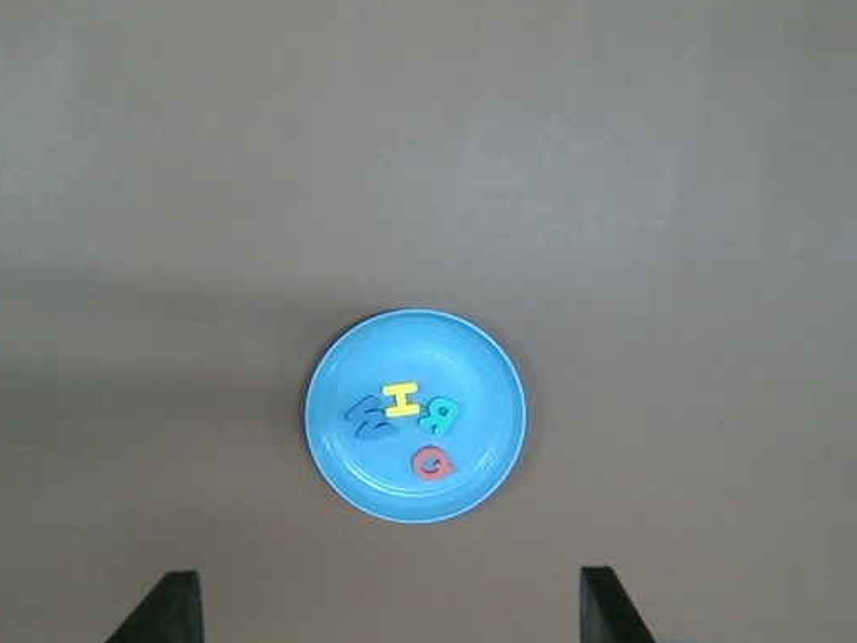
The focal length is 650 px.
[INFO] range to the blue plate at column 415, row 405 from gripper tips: 42 centimetres
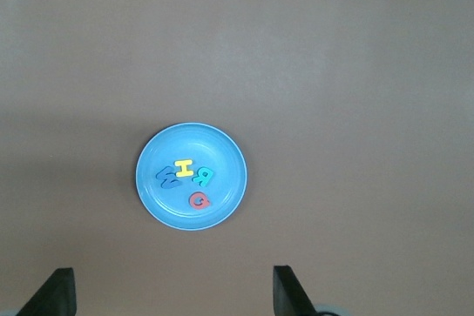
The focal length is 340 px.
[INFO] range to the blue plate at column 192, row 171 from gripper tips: 45 centimetres
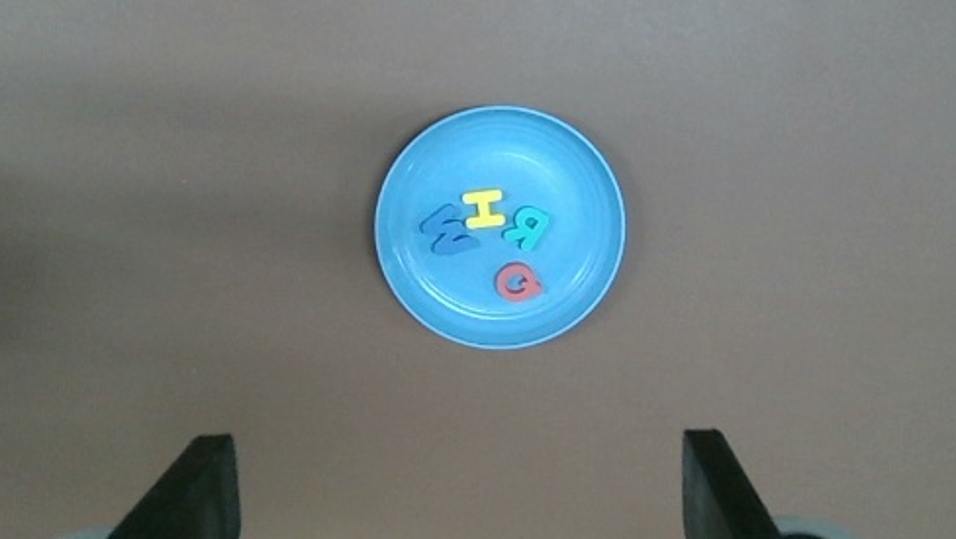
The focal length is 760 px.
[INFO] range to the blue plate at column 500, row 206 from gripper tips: 45 centimetres
